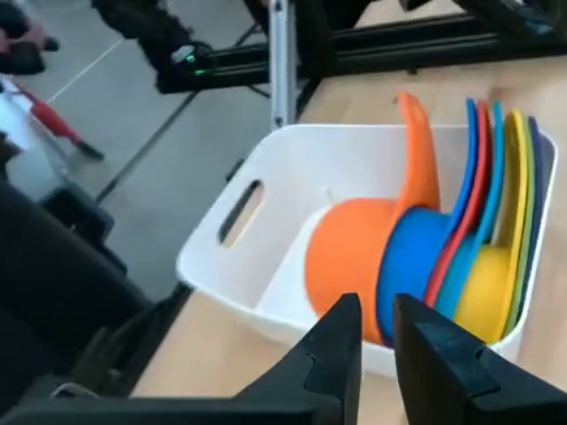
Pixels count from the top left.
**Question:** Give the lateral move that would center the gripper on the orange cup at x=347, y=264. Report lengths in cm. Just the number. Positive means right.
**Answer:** -0.7

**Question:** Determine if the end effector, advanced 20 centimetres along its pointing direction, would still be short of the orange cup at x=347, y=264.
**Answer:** no

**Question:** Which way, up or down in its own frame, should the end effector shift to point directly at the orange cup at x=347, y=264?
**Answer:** down

